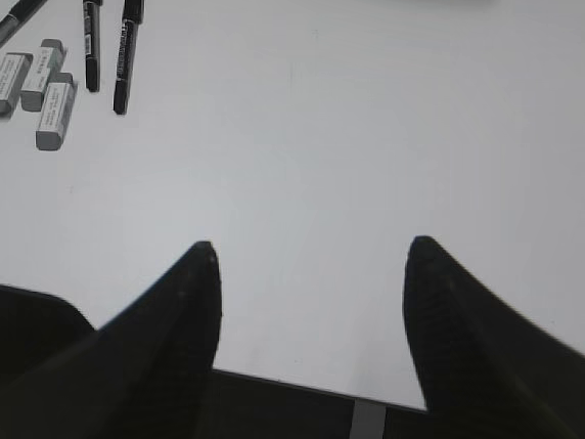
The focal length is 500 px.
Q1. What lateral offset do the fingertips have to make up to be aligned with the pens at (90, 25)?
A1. left by 18.0cm

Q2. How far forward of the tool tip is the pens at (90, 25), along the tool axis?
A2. 33.8cm

